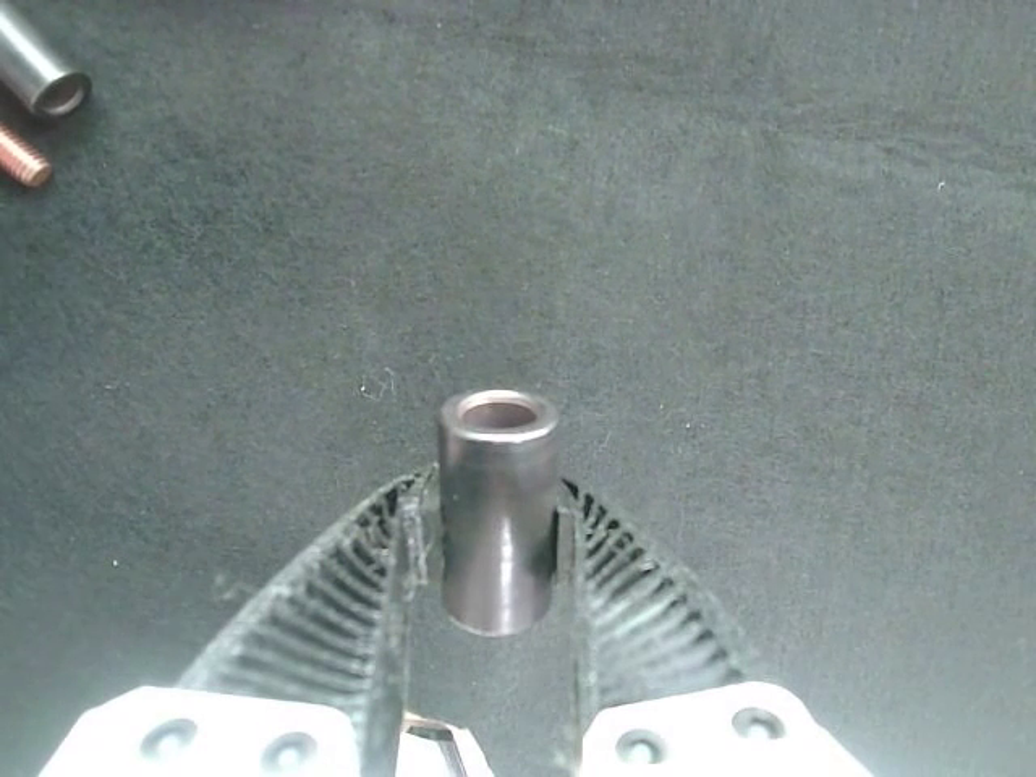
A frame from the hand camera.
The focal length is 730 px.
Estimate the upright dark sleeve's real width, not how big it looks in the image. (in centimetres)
2cm
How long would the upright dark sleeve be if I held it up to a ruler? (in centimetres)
4cm
